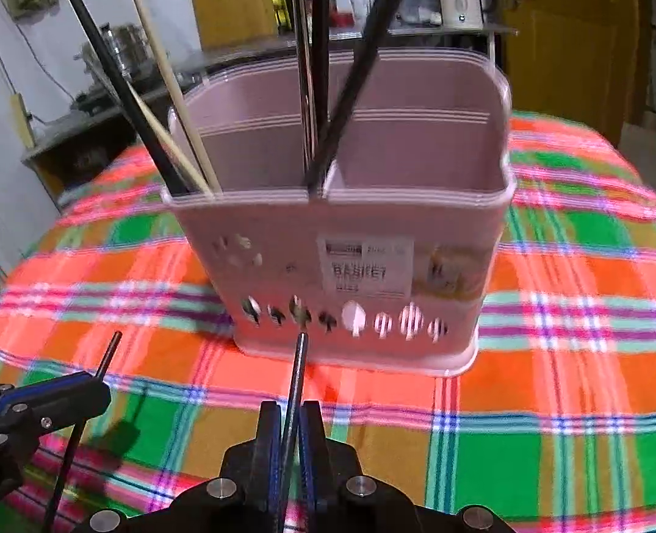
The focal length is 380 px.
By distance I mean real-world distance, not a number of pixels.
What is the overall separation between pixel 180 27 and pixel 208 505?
1738 millimetres

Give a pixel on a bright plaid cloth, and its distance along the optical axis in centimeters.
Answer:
[594,398], 16.1 centimeters

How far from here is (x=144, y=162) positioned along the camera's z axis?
0.50 metres

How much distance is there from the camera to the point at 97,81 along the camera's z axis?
1.08 meters

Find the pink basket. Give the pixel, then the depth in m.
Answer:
(349, 252), 0.151 m

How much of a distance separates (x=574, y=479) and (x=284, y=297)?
6.95 inches

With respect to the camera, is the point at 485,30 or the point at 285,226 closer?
the point at 285,226

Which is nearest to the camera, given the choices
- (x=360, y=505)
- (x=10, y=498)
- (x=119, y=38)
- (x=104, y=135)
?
(x=360, y=505)

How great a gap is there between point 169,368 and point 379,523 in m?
0.19

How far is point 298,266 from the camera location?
16.5 centimetres

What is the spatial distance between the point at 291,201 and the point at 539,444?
16.4cm

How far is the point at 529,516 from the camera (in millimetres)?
127

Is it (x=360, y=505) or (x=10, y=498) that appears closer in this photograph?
(x=360, y=505)

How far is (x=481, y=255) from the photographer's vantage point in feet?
0.46

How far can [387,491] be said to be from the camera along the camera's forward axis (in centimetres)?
7.1

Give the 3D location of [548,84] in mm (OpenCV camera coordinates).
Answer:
(957, -810, 1275)

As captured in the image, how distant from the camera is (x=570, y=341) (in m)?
0.19

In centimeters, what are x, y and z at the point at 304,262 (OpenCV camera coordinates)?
(-1.0, -0.2, 16.2)

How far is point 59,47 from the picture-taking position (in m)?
1.14
